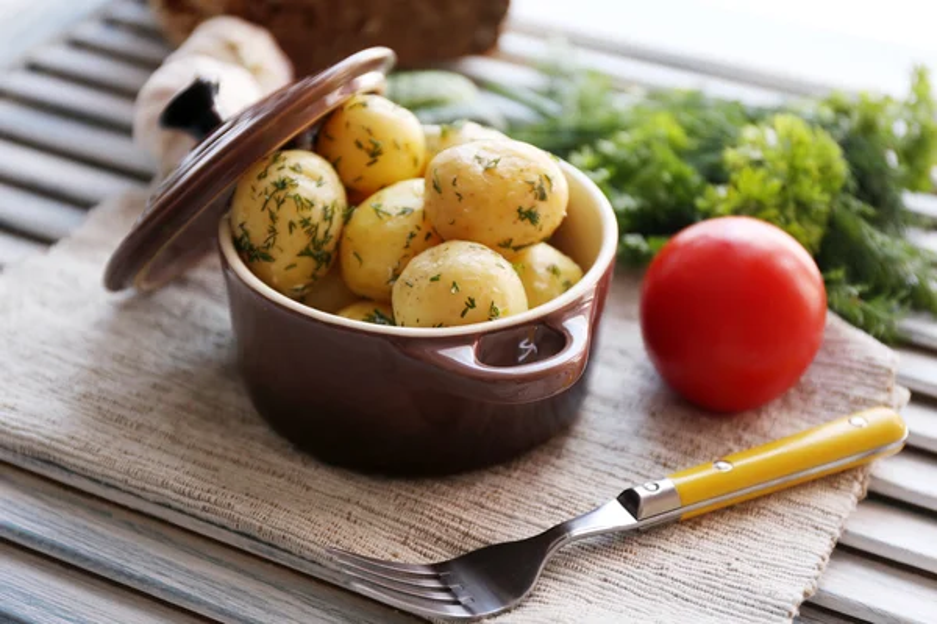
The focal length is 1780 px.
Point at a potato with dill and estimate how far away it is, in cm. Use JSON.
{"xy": [288, 219], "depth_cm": 57.6}
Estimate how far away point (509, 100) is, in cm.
81.0
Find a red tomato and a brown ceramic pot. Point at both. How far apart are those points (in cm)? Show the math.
Red tomato: pixel (733, 312), depth ≈ 60.3 cm
Brown ceramic pot: pixel (358, 358), depth ≈ 55.9 cm
Offset across the image ≈ 12.5 cm
Depth offset = 60.3 - 55.9 = 4.4 cm
Distance = √(offset across the image² + depth offset²) = √(12.5² + 4.4²) = 13.3 cm
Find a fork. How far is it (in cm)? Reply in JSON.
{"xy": [628, 510], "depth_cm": 56.8}
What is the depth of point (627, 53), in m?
0.868
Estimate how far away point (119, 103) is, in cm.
80.9
